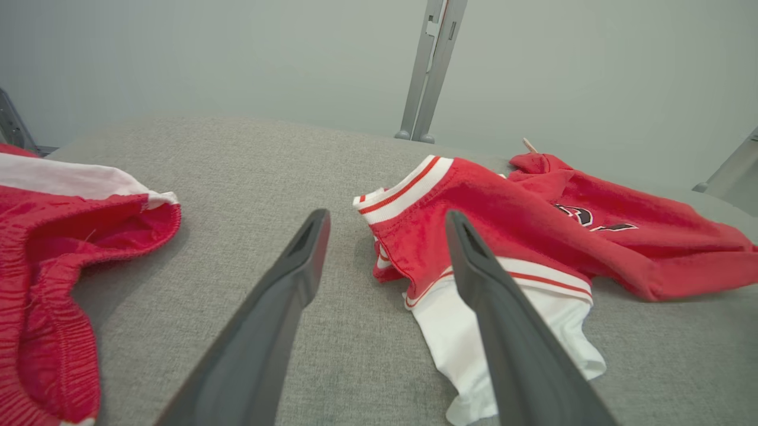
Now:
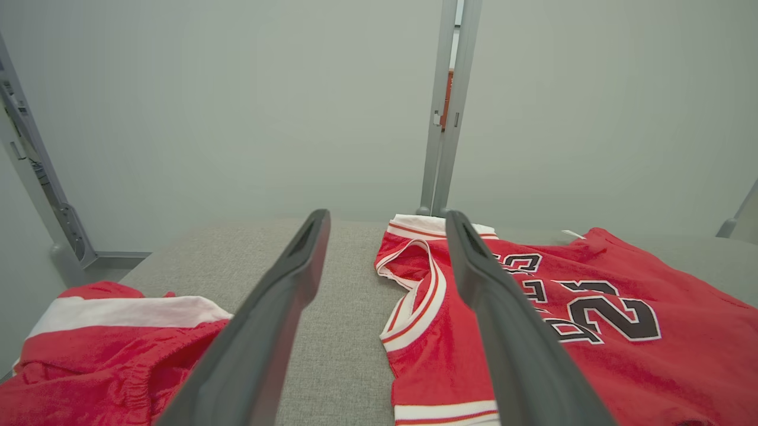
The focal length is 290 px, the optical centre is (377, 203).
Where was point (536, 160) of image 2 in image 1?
[530, 91]
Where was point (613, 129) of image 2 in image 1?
[615, 68]
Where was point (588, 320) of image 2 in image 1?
hidden
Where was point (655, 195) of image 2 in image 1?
[638, 148]
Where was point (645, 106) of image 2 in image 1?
[654, 47]
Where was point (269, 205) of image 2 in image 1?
[232, 109]
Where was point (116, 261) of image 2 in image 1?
hidden
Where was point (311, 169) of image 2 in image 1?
[282, 71]
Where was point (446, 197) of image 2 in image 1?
[429, 123]
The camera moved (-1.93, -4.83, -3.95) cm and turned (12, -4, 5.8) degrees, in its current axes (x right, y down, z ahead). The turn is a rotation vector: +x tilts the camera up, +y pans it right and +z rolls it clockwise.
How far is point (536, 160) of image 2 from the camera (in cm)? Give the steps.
Same point in image 1: (530, 91)
Lens distortion: small
Without the rotation = (530, 91) rotated by (-12, 4, -5.8) degrees = (537, 138)
Parallax in y = 138 - 160 = -22 px
Pixels from centre = 138 - 203 = -65 px
Depth = (focal length * move down - pixels from centre * move ahead) / parallax = (290 * (-4.83) - (-65) * (-3.95)) / (-22) = (-1400.7 - 256.75) / (-22) = -1657.45 / (-22) = 75.3 cm
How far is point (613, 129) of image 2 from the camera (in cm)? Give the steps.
Same point in image 1: (615, 68)
Lens distortion: too large to triangulate
Depth: about 71.1 cm
